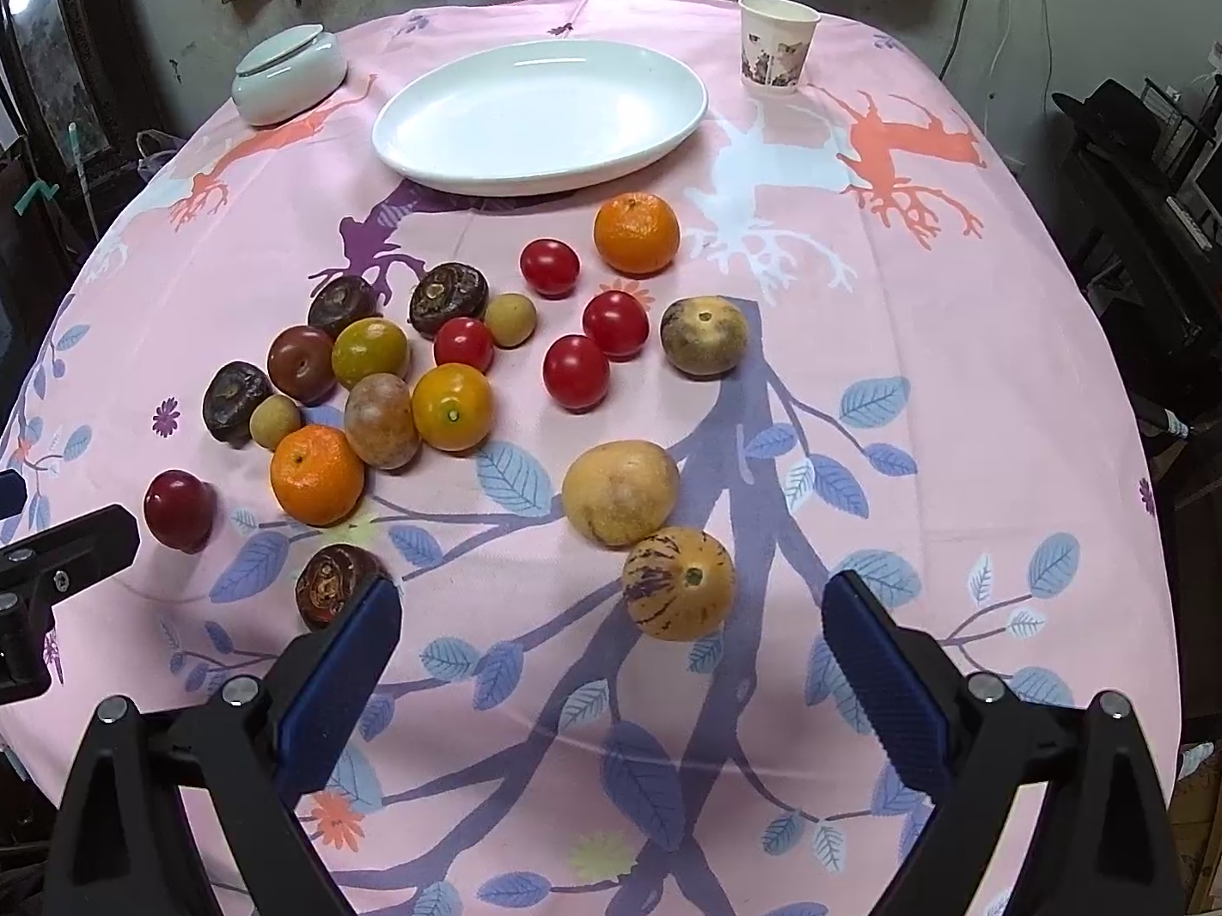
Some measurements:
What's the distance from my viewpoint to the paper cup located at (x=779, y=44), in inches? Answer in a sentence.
The paper cup located at (x=779, y=44) sits 13.5 inches from the camera.

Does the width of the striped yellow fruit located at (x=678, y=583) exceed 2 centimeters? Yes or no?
Yes

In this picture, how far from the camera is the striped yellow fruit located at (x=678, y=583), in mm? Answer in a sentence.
The striped yellow fruit located at (x=678, y=583) appears at a camera distance of 175 millimeters.

